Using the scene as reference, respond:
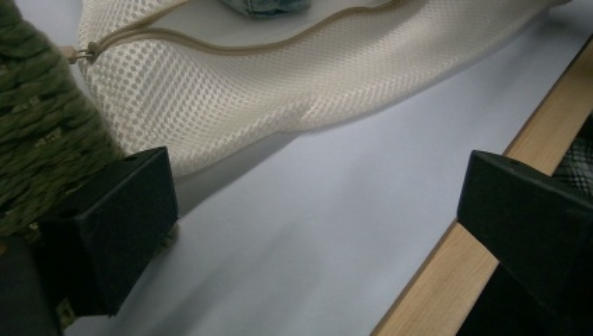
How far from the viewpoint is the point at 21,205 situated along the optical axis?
0.246 ft

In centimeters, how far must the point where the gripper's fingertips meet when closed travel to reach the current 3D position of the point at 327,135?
6.9

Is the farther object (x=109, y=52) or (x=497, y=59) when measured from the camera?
(x=497, y=59)

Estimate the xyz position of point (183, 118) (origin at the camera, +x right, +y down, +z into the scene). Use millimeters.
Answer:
(-57, -25, 153)

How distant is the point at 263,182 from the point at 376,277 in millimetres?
72

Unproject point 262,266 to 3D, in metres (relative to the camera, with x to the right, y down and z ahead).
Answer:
(-0.016, 0.045, 0.138)

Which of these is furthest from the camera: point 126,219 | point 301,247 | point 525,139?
point 525,139

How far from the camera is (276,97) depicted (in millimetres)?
173

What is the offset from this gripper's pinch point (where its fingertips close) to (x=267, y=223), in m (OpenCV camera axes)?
(-0.024, 0.025, 0.037)

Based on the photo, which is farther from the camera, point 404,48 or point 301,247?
point 404,48

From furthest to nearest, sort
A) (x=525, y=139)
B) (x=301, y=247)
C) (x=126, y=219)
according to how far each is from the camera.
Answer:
1. (x=525, y=139)
2. (x=301, y=247)
3. (x=126, y=219)

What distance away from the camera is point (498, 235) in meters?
0.079

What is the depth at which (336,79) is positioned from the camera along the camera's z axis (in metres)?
0.187

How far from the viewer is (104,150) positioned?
0.242ft

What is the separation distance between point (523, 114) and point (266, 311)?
202 millimetres

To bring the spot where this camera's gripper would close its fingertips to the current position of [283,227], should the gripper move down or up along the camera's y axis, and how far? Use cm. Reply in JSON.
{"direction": "down", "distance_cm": 2.7}

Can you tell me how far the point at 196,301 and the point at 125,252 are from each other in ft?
0.238

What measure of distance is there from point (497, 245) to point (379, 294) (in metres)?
0.068

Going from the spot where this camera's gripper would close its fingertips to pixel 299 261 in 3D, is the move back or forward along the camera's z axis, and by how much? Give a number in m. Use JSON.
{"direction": "forward", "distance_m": 0.029}

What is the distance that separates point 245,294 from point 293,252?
28mm

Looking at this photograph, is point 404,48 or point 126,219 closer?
point 126,219

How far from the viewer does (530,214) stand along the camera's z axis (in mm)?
70

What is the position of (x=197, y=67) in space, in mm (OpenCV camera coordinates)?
(-55, -56, 168)

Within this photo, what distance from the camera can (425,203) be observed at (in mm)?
160

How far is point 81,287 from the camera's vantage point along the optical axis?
2.37 inches

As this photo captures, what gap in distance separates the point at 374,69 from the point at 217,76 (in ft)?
0.321

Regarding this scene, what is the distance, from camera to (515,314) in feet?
0.454
